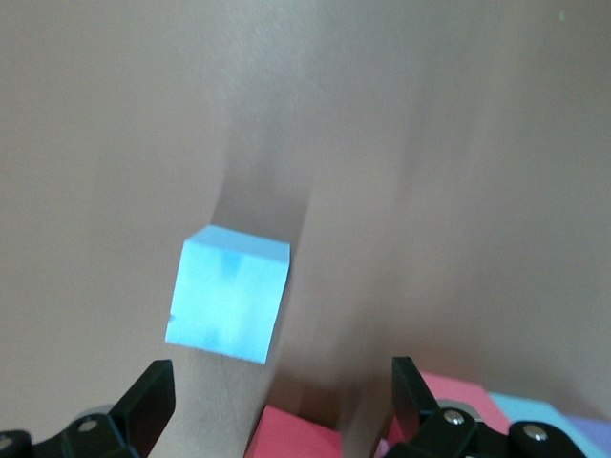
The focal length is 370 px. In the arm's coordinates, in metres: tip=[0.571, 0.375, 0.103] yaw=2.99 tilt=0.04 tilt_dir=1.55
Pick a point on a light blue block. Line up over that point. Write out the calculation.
Light blue block: pixel (232, 274)
Where the gripper would land: (290, 290)
Gap right in the picture ≈ -0.030 m
Gap up in the picture ≈ 0.029 m
Picture right, in the arm's axes = (cos(yaw), sin(yaw)) = (cos(2.99), sin(2.99)) = (-0.989, 0.151)
Picture up, in the arm's axes = (-sin(yaw), cos(yaw)) = (-0.151, -0.989)
Move = gap right × picture right + gap up × picture up = -0.030 × (-0.989, 0.151) + 0.029 × (-0.151, -0.989) = (0.025, -0.033) m
Target = tip + move = (0.571, 0.375) + (0.025, -0.033) = (0.596, 0.342) m
Length of the move = √(0.025² + (-0.033)²) = 0.041 m
Lined up to begin with (within 0.02 m)? 0.041 ≥ 0.02, so no
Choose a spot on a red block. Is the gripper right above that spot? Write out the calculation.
Red block: pixel (284, 434)
Where the gripper would land: (290, 290)
Gap right in the picture ≈ -0.004 m
Gap up in the picture ≈ -0.092 m
Picture right, in the arm's axes = (cos(yaw), sin(yaw)) = (cos(2.99), sin(2.99)) = (-0.989, 0.151)
Picture up, in the arm's axes = (-sin(yaw), cos(yaw)) = (-0.151, -0.989)
Move = gap right × picture right + gap up × picture up = -0.004 × (-0.989, 0.151) + (-0.092) × (-0.151, -0.989) = (0.018, 0.090) m
Target = tip + move = (0.571, 0.375) + (0.018, 0.090) = (0.589, 0.465) m
Length of the move = √(0.018² + 0.090²) = 0.092 m
Lined up (within 0.02 m)? 0.092 ≥ 0.02, so no
